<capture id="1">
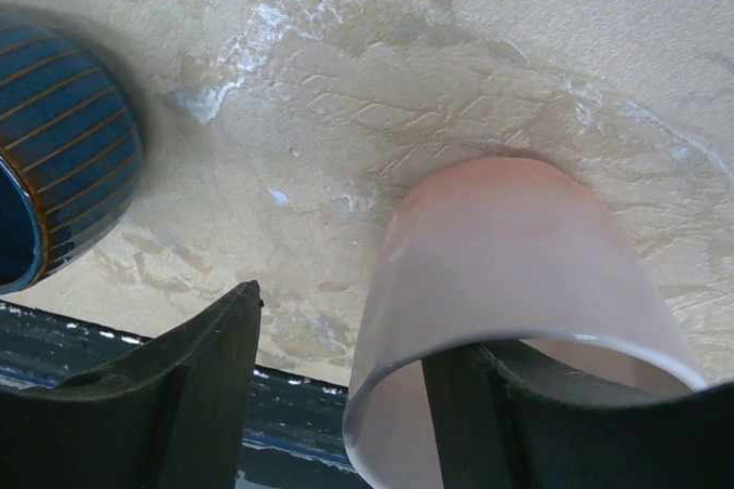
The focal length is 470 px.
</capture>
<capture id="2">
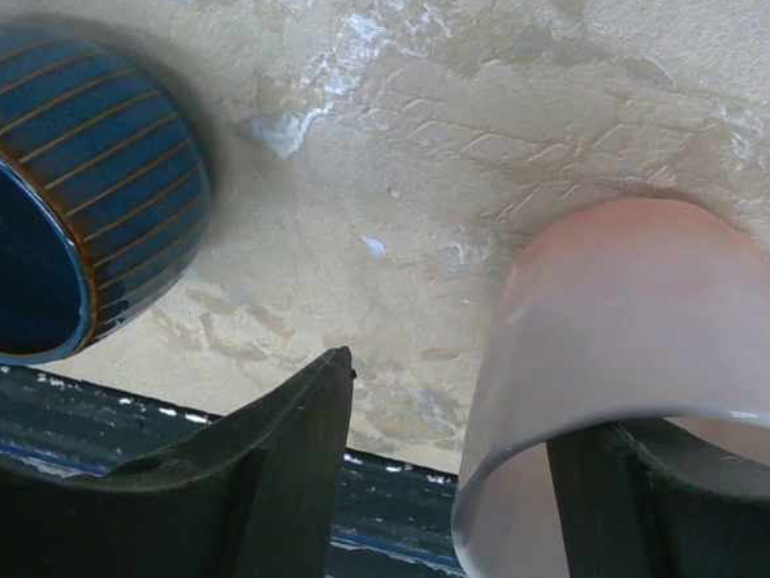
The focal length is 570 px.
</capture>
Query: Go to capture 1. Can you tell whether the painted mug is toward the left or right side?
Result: left
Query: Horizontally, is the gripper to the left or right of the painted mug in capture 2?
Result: right
